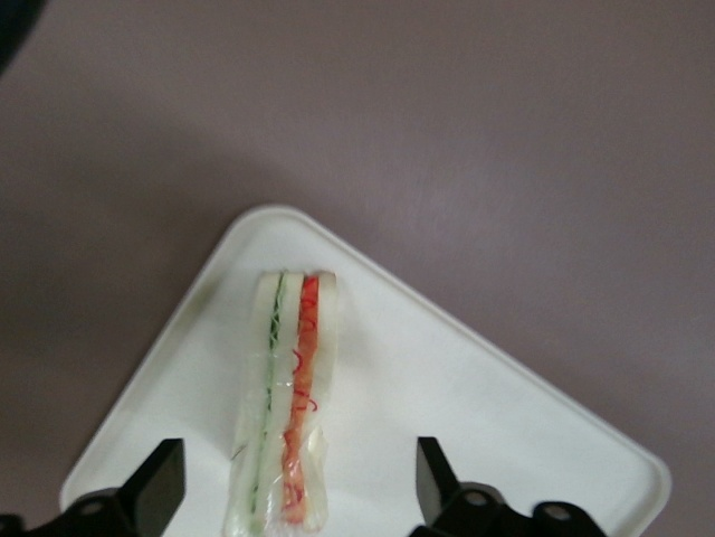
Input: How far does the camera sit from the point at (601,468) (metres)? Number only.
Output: 0.332
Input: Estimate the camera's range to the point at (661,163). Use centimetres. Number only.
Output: 29.5
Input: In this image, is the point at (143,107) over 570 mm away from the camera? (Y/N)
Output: N
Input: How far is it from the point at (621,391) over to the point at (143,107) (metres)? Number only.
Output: 0.382
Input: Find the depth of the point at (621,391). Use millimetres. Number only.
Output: 322
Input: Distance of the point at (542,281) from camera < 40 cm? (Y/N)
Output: Y
